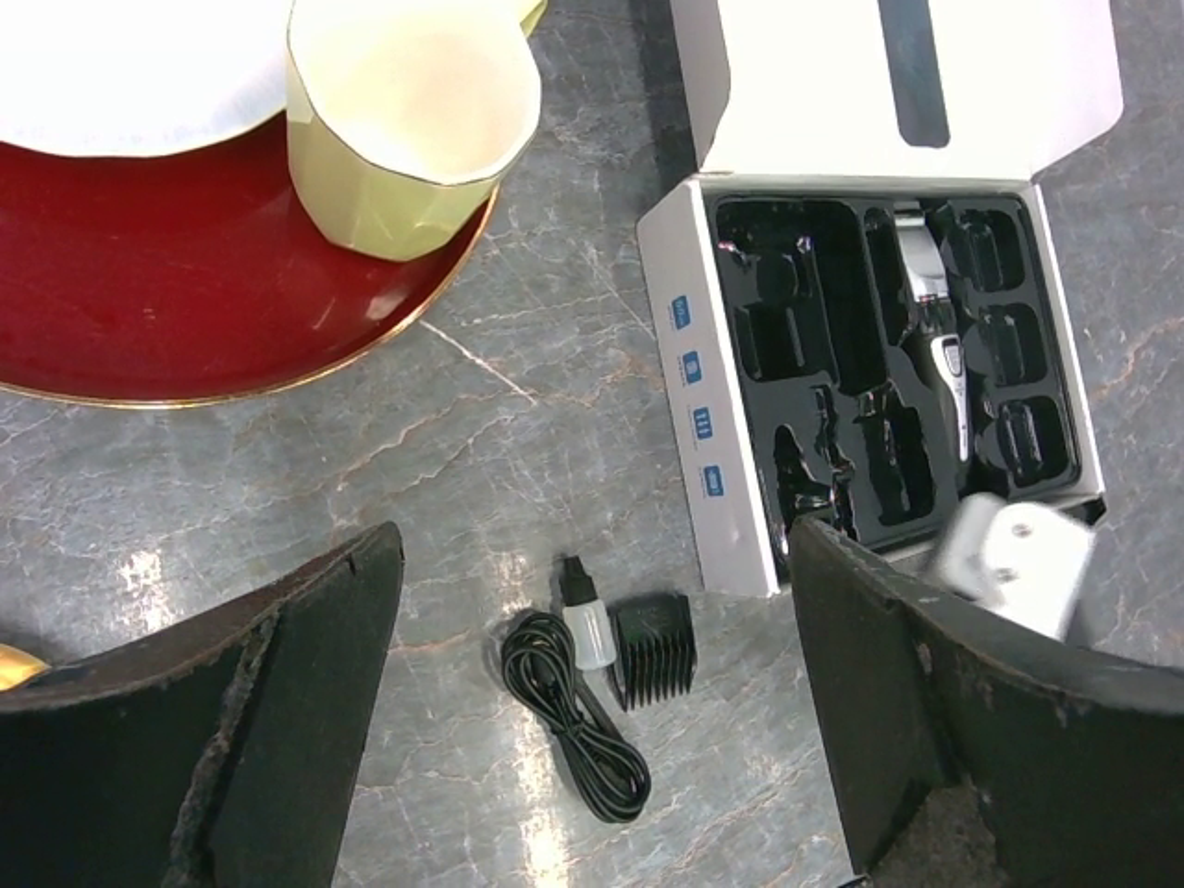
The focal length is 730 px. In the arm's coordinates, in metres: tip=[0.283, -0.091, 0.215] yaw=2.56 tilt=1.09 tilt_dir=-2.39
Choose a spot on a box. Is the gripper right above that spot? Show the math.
Box: at (837, 100)
Where the gripper would land: (420, 553)
Offset right in the image: about 0.203 m
Offset up in the image: about 0.241 m
Image right, in the arm's axes = (cos(yaw), sin(yaw)) = (cos(2.56), sin(2.56)) = (-0.836, 0.549)
Image up, in the arm's axes = (-sin(yaw), cos(yaw)) = (-0.549, -0.836)
Move = offset right * image right + offset up * image up = 0.203 * (-0.836, 0.549) + 0.241 * (-0.549, -0.836) = (-0.302, -0.090) m
New position = tip + move = (0.283, -0.091) + (-0.302, -0.090) = (-0.019, -0.181) m
Distance to move = sqrt((-0.302)^2 + (-0.090)^2) = 0.315 m
Lined up (within 0.02 m)? 0.315 >= 0.02, so no
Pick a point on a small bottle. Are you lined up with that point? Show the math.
Small bottle: at (585, 615)
Where the gripper would land: (420, 553)
Offset right in the image: about 0.077 m
Offset up in the image: about -0.030 m
Image right, in the arm's axes = (cos(yaw), sin(yaw)) = (cos(2.56), sin(2.56)) = (-0.836, 0.549)
Image up, in the arm's axes = (-sin(yaw), cos(yaw)) = (-0.549, -0.836)
Move = offset right * image right + offset up * image up = 0.077 * (-0.836, 0.549) + (-0.030) * (-0.549, -0.836) = (-0.048, 0.067) m
New position = tip + move = (0.283, -0.091) + (-0.048, 0.067) = (0.235, -0.024) m
Distance to move = sqrt((-0.048)^2 + 0.067^2) = 0.082 m
Lined up (within 0.02 m)? 0.082 >= 0.02, so no
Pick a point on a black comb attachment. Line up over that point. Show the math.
Black comb attachment: at (652, 624)
Where the gripper would land: (420, 553)
Offset right in the image: about 0.117 m
Offset up in the image: about -0.036 m
Image right, in the arm's axes = (cos(yaw), sin(yaw)) = (cos(2.56), sin(2.56)) = (-0.836, 0.549)
Image up, in the arm's axes = (-sin(yaw), cos(yaw)) = (-0.549, -0.836)
Move = offset right * image right + offset up * image up = 0.117 * (-0.836, 0.549) + (-0.036) * (-0.549, -0.836) = (-0.078, 0.094) m
New position = tip + move = (0.283, -0.091) + (-0.078, 0.094) = (0.205, 0.003) m
Distance to move = sqrt((-0.078)^2 + 0.094^2) = 0.122 m
Lined up before the move (within 0.02 m)? 0.122 >= 0.02, so no
